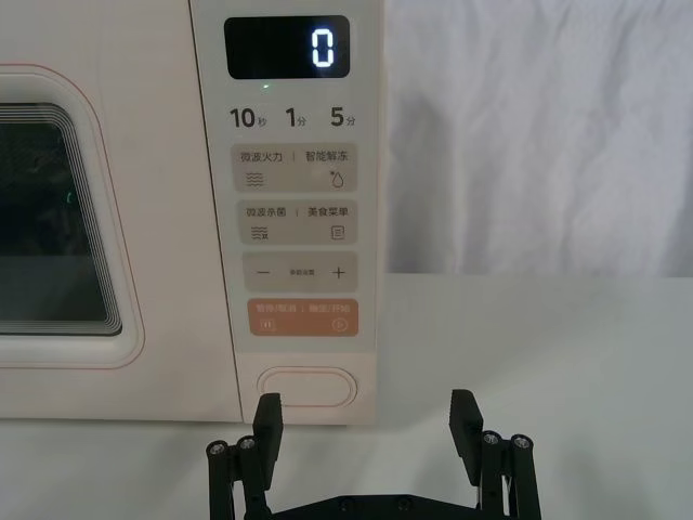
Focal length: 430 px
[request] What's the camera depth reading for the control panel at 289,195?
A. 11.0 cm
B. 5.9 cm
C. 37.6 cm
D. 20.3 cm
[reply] D
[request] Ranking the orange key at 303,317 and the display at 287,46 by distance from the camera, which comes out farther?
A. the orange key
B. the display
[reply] A
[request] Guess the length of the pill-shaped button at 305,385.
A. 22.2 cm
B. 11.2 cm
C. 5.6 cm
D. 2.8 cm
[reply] C
